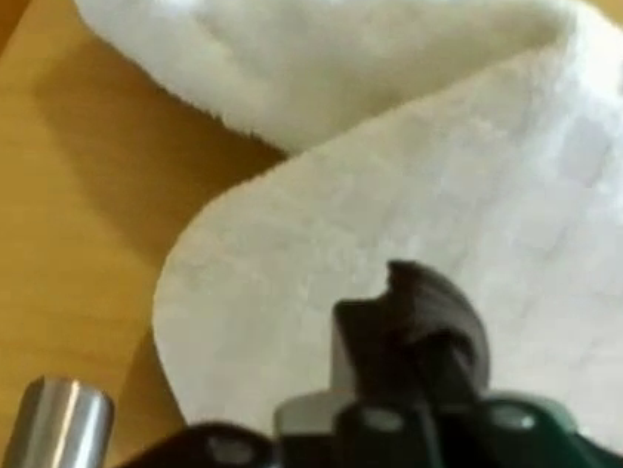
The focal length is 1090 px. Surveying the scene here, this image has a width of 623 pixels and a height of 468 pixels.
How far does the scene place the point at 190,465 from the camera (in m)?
0.12

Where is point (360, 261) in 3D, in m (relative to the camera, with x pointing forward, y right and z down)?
(0.242, 0.010, 0.006)

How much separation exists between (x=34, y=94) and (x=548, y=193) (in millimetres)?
153

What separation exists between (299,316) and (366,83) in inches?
2.34

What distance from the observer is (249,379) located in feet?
0.82

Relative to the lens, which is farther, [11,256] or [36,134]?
[36,134]

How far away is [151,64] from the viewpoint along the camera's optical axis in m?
0.29

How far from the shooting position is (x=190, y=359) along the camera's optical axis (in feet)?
0.82

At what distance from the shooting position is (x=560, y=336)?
0.812 ft

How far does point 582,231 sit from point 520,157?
2.1 centimetres

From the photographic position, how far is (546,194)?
236 millimetres

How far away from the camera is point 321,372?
0.826ft

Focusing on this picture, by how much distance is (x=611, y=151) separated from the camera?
0.767 feet

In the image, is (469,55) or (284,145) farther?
(284,145)

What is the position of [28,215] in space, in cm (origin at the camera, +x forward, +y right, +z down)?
(28.7, -7.6, -0.5)

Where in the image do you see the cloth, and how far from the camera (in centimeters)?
(574, 221), 23.8 centimeters

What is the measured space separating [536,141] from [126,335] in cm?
11.2

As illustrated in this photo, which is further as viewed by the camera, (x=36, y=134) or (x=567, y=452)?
(x=36, y=134)
